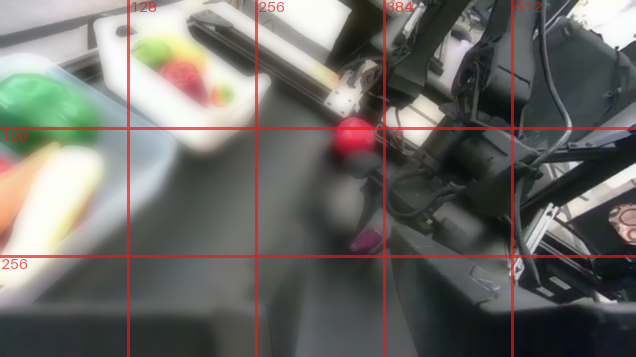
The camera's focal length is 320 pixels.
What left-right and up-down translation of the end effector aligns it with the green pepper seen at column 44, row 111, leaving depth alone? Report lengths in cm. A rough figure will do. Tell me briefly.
The move is 27 centimetres to the left and 2 centimetres up.
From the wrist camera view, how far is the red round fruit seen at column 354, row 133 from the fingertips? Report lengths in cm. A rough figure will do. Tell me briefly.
Something like 43 centimetres.
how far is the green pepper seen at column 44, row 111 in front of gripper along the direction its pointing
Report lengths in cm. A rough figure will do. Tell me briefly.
The green pepper seen at column 44, row 111 is 21 centimetres ahead.
